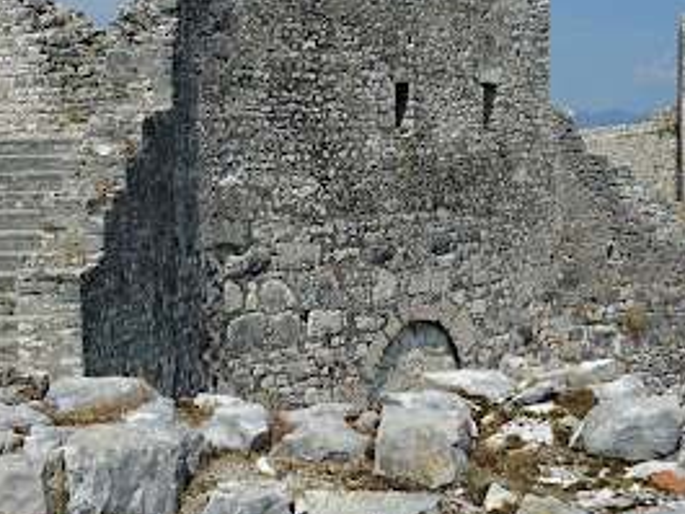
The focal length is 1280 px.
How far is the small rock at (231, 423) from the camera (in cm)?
596.9
